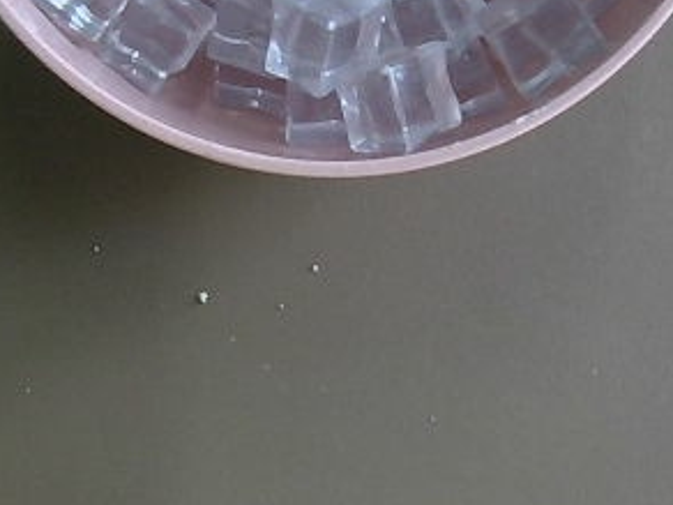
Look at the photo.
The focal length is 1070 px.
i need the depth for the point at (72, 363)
around 34.2 centimetres
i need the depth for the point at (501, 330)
around 34.5 centimetres
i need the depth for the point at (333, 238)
around 34.5 centimetres
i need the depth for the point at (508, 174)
around 34.6 centimetres
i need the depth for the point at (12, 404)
around 34.1 centimetres
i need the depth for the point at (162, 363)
around 34.2 centimetres
